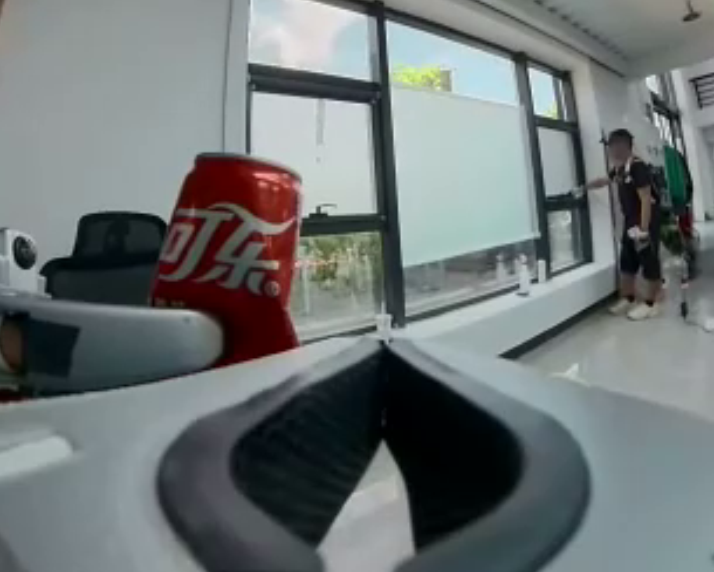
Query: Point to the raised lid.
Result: I can't see the raised lid here.
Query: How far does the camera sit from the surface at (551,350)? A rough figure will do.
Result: ~2.5 meters
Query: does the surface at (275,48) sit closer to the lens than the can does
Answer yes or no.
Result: No
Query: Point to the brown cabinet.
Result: I can't find the brown cabinet in this picture.
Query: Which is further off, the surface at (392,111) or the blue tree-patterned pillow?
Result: This image doesn't seem to have a blue tree-patterned pillow in it.
